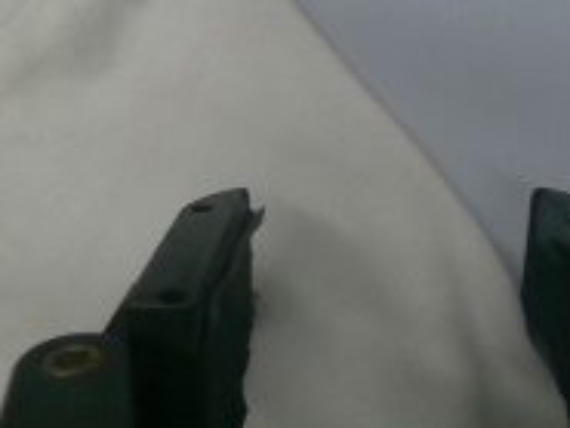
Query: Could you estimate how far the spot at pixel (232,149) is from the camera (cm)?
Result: 12.3cm.
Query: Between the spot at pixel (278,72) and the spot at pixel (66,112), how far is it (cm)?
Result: 4.5cm.
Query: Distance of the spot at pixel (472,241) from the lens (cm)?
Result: 10.9cm.
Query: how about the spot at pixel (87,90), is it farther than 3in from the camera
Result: Yes.
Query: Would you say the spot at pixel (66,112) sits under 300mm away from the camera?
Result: Yes.
